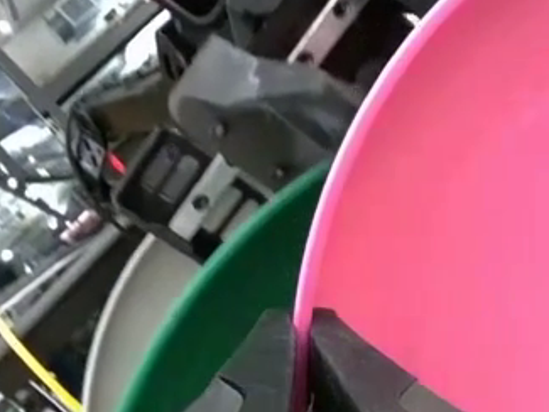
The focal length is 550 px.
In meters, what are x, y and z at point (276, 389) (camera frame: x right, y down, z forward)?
(0.000, 0.025, 0.072)

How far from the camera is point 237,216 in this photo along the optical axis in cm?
21.6

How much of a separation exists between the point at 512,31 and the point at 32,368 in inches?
25.40

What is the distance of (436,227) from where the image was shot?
5.15 inches

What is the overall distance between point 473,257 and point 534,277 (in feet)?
0.059

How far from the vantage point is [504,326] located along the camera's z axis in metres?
0.138

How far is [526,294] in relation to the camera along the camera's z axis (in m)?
0.139

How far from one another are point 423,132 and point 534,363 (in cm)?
6.7

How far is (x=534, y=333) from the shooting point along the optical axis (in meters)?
0.140

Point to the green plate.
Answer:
(196, 336)

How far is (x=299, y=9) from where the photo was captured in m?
0.196

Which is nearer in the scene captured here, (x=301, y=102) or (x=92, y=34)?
(x=301, y=102)

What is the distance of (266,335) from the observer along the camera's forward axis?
92mm

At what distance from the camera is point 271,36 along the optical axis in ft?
0.647

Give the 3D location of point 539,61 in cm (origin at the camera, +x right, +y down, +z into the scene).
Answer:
(6.0, -3.2, 13.1)

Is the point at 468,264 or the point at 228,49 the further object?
the point at 228,49

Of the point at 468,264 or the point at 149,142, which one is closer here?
the point at 468,264

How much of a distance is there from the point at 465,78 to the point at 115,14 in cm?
312.5
